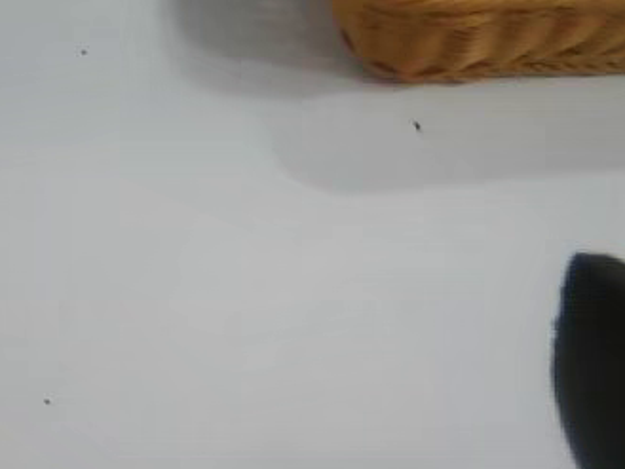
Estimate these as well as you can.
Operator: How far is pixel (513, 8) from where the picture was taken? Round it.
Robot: About 16 inches.
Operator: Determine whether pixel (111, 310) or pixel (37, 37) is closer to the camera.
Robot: Pixel (111, 310).
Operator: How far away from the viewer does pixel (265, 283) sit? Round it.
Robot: About 16 inches.
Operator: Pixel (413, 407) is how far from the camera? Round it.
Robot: About 15 inches.
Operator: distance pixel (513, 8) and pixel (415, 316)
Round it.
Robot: About 5 inches.
